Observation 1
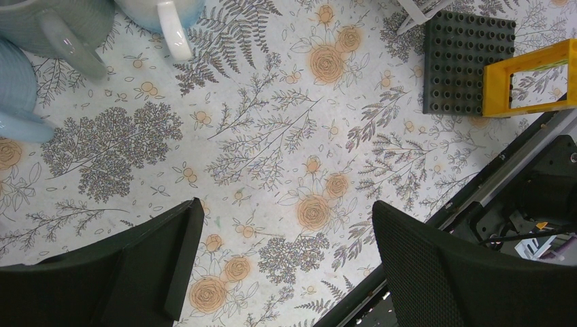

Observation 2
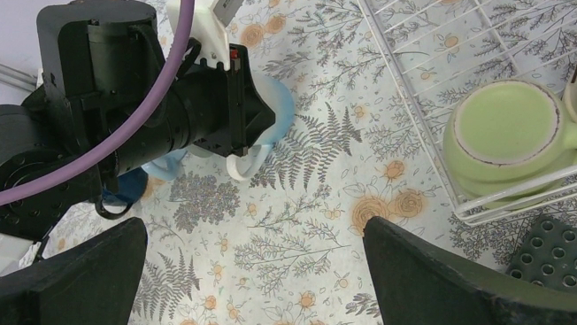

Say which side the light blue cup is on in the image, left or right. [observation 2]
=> left
